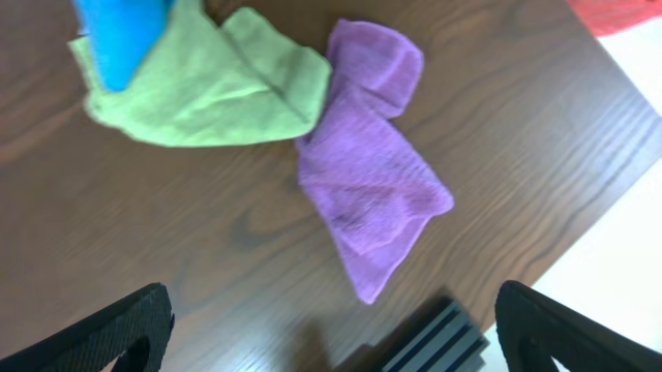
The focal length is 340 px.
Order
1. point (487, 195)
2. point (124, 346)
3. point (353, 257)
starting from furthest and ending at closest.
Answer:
point (487, 195)
point (353, 257)
point (124, 346)

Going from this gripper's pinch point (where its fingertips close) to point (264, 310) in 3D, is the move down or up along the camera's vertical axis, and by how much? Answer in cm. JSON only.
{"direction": "down", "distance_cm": 9.3}

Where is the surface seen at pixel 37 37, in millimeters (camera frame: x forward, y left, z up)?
(338, 295, 150)

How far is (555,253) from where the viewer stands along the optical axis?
0.375 m

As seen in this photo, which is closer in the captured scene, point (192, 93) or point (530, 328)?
point (530, 328)

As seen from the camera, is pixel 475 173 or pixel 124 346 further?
pixel 475 173

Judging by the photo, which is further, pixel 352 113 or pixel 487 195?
pixel 487 195

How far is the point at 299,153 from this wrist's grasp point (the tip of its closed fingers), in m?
0.247

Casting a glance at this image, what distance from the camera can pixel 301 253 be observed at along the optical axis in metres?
0.348

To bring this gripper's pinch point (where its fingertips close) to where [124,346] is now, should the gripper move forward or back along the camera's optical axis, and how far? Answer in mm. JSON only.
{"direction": "back", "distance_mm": 20}

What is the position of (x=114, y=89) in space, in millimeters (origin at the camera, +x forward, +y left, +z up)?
(313, 201, 90)

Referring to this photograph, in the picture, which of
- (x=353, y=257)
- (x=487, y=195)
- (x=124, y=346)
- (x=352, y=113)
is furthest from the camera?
(x=487, y=195)

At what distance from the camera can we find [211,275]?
0.338m

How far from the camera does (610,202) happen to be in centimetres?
38.6

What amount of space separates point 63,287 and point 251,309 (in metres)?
0.183

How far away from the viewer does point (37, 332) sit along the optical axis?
318mm

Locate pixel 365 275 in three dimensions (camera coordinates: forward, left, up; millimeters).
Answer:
(348, -39, -94)

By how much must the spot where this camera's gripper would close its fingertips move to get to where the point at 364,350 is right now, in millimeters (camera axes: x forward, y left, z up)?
(251, -38, -138)

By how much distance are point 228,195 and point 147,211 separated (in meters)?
0.081

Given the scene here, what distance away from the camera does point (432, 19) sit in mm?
380

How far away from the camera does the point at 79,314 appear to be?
32.2 centimetres

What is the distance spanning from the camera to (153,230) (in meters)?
0.335

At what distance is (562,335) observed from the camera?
6.9cm

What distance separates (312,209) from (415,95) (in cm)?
16.9

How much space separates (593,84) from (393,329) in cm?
37.0

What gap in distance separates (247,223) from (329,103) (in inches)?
5.78

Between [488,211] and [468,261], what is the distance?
0.200ft
